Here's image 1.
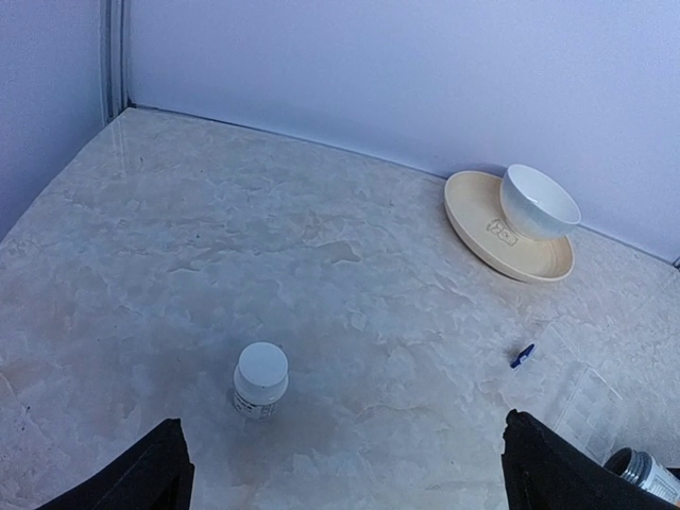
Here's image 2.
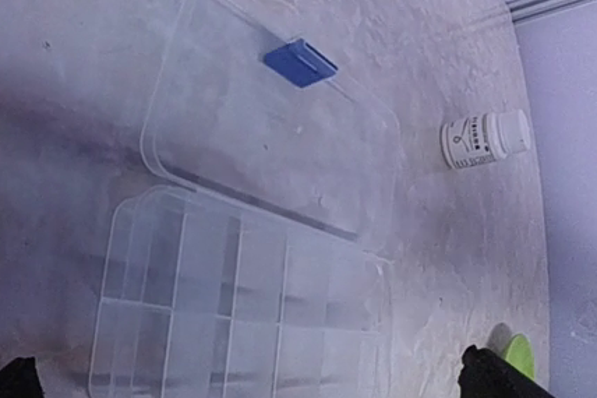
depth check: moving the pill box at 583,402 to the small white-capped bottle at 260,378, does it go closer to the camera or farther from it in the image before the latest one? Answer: Closer.
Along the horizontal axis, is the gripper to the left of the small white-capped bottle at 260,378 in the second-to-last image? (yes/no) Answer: No.
